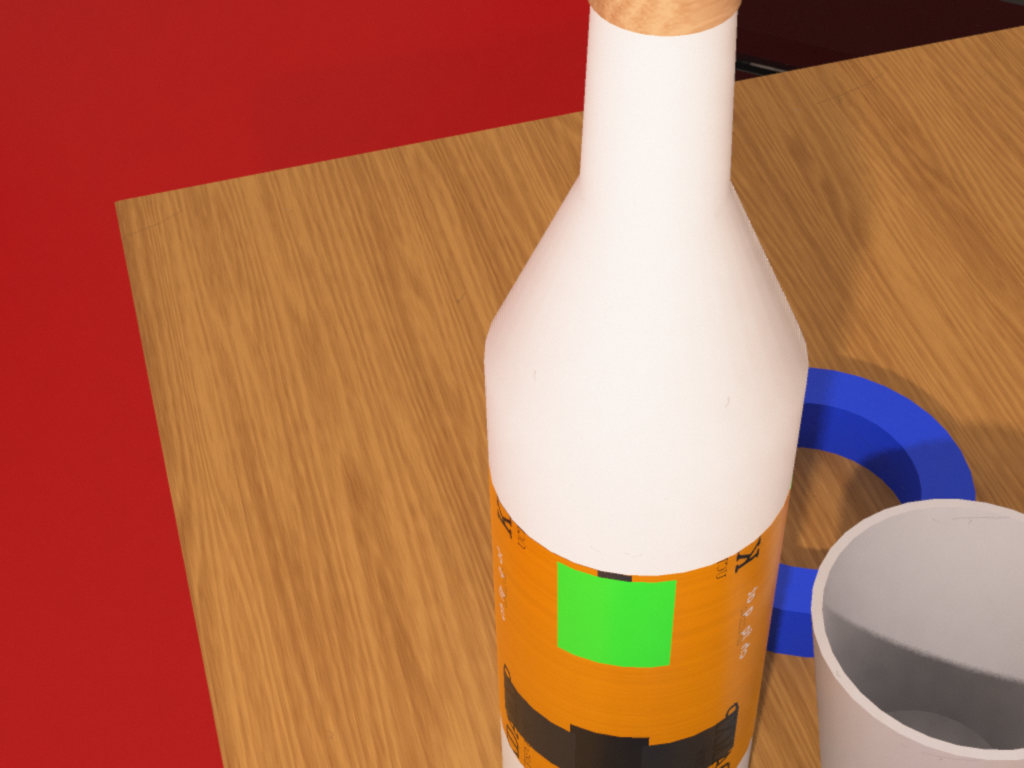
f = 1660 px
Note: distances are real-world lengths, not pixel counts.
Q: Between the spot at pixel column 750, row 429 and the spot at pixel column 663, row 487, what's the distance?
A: 0.023 m.
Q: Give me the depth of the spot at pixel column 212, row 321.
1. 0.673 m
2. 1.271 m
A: 1. 0.673 m
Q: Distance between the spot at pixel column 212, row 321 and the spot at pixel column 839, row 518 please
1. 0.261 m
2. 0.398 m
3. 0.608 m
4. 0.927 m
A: 1. 0.261 m
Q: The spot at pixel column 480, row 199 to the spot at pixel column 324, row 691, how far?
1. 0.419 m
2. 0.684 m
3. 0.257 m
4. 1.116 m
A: 3. 0.257 m
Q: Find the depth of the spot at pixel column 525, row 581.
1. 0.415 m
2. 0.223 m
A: 1. 0.415 m
